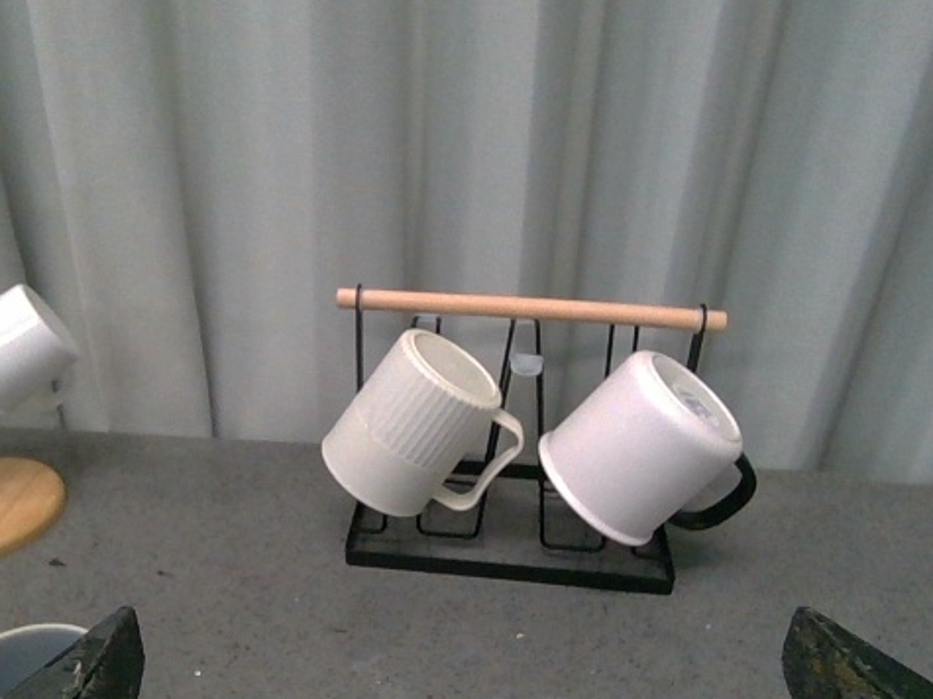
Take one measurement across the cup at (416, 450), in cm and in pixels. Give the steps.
True size ≈ 11.1 cm
Endpoints: (374, 507), (481, 366)
Apparent size = sqrt((481 - 374)^2 + (507 - 366)^2) = 177 px
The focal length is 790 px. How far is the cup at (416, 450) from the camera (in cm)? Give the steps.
Distance = focal length * true size / apparent size = 790 * 11.1 / 177 = 49.5 cm
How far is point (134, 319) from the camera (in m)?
0.642
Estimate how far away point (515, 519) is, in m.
0.591
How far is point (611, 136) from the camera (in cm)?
57.4
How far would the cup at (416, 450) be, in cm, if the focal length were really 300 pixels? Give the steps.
Distance = focal length * true size / apparent size = 300 * 11.1 / 177 = 18.8 cm
